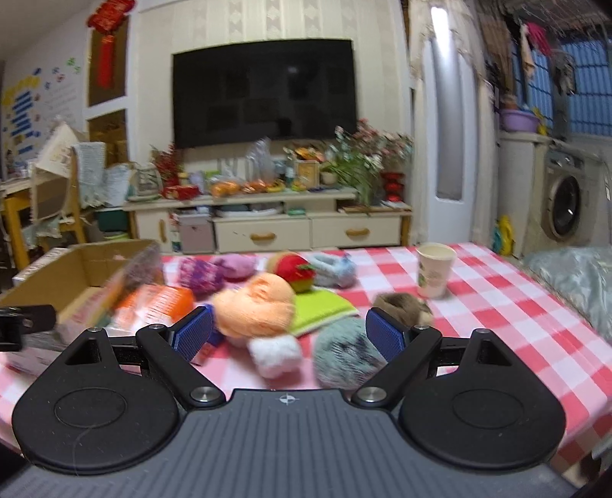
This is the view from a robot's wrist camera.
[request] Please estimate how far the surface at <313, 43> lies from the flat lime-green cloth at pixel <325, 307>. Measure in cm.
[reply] 167cm
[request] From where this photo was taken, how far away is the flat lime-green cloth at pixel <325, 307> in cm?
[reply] 38cm
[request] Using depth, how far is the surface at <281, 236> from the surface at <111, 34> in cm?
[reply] 204cm
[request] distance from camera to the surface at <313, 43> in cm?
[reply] 142cm
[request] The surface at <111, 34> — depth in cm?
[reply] 139cm
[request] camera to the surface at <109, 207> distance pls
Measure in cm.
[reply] 162cm
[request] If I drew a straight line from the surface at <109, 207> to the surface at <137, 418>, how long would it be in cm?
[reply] 198cm
